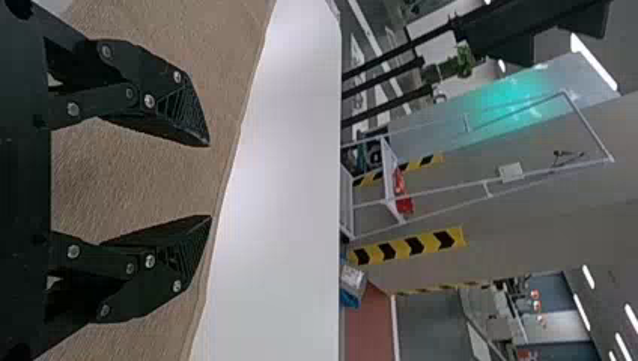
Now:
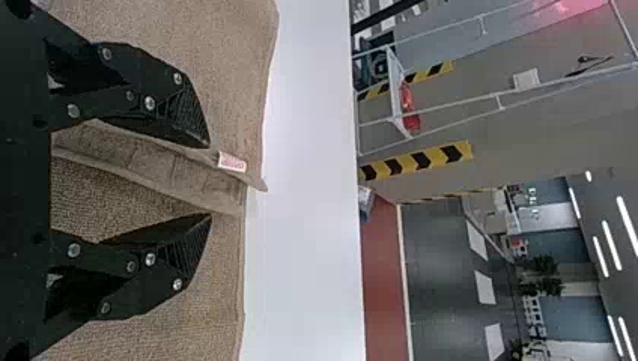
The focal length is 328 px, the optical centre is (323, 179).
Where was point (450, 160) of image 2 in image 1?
[443, 245]
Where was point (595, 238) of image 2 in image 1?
[611, 354]
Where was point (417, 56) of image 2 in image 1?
[409, 147]
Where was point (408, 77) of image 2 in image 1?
[401, 166]
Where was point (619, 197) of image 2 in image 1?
[627, 306]
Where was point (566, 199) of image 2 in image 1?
[572, 306]
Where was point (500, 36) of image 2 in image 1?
[483, 133]
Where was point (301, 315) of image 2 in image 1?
[270, 322]
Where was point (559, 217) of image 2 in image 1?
[567, 327]
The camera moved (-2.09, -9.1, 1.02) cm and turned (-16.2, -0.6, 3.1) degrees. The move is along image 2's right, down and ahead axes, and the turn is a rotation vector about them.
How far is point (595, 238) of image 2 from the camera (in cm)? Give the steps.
In image 1: (611, 354)
Lens distortion: small
With the camera's turn undone = (611, 354) rotated by (16.2, 0.6, -3.1) degrees = (596, 235)
Disparity in y = 235 - 238 = -3 px, too small to triangulate
Depth ≈ 971.6 cm
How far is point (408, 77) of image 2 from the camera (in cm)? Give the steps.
In image 1: (401, 166)
Lens distortion: small
With the camera's turn undone = (401, 166) rotated by (16.2, 0.6, -3.1) degrees = (406, 65)
Disparity in y = 65 - 77 = -12 px
Pixels from centre = 65 - 179 = -114 px
Depth = (focal length × move down - pixels from centre × move ahead) / disparity = (328 × (-9.1) - (-114) × 1.02) / (-12) = (-2984.8 - (-116.28)) / (-12) = -2868.52 / (-12) = 239.0 cm
